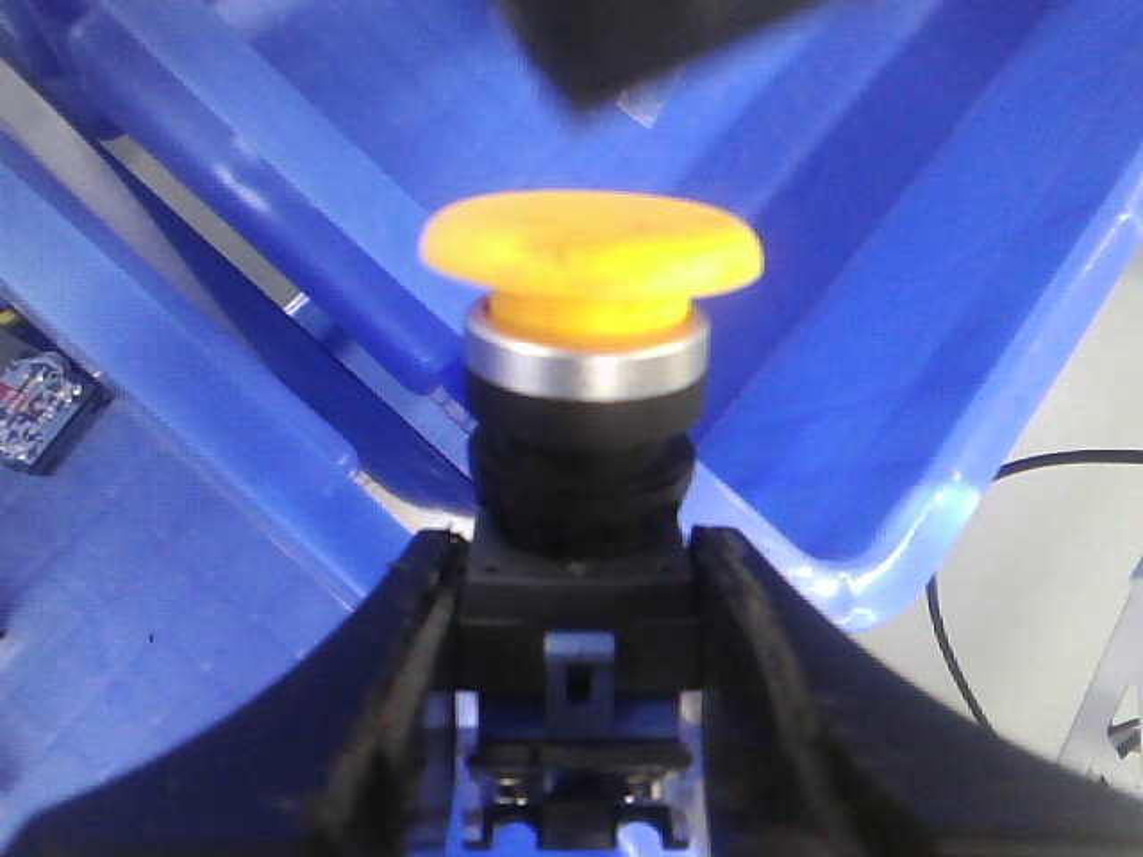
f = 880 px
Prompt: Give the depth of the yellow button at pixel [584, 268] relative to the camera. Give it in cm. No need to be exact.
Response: 10

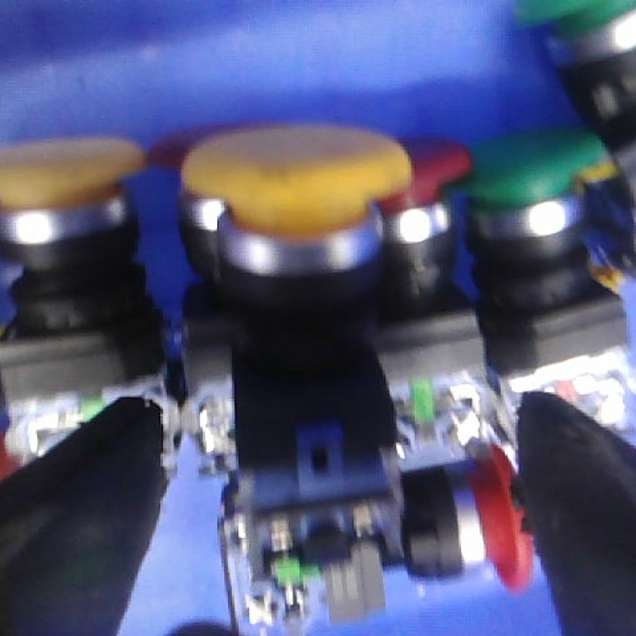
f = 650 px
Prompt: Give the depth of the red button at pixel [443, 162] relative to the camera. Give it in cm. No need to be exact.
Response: 14

